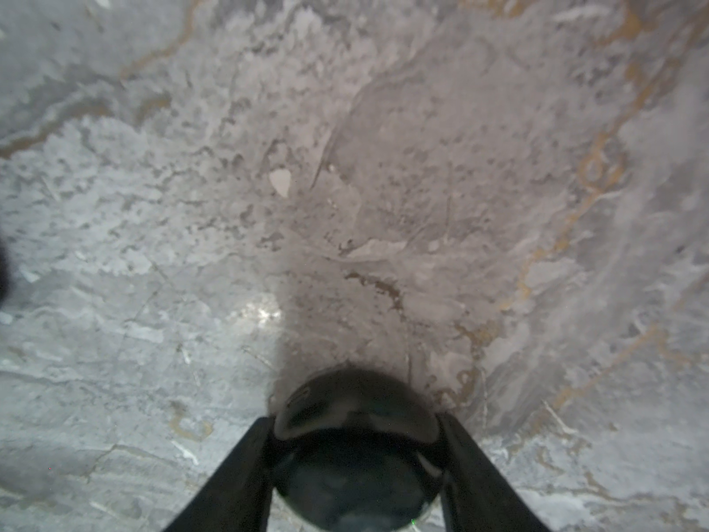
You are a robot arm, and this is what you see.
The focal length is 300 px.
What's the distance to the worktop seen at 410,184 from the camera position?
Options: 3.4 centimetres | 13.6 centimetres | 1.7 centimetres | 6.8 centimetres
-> 6.8 centimetres
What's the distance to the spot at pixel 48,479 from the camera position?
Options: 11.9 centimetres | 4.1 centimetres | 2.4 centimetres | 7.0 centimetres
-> 11.9 centimetres
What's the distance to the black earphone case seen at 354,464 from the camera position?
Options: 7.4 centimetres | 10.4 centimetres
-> 7.4 centimetres
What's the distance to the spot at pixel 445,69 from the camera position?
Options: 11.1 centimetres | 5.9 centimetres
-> 5.9 centimetres
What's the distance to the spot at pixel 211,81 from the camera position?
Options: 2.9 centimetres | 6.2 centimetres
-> 6.2 centimetres
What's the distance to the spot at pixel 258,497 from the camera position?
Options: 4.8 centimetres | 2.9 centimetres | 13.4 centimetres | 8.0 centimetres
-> 8.0 centimetres
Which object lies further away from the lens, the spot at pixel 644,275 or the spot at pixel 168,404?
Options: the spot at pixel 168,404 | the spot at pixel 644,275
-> the spot at pixel 168,404
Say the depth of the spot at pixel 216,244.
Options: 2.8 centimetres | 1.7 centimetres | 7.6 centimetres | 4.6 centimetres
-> 7.6 centimetres
